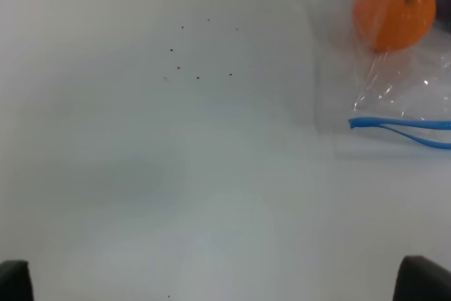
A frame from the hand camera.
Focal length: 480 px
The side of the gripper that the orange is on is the right.
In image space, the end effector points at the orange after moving up.
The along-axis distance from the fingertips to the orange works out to 398 mm.
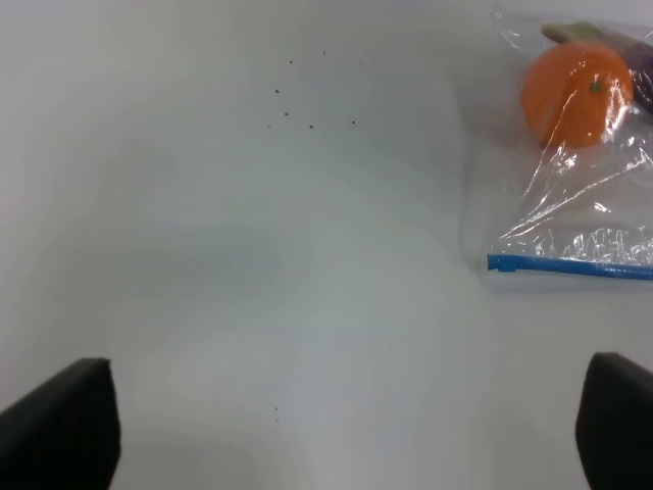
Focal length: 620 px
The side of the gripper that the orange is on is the right.
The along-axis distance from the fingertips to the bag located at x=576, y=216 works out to 346 mm.
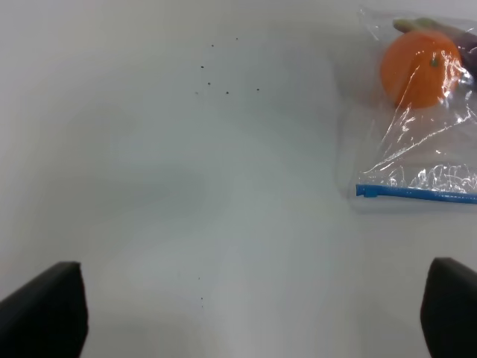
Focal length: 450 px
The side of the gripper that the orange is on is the right.
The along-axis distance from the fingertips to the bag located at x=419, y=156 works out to 349 mm.
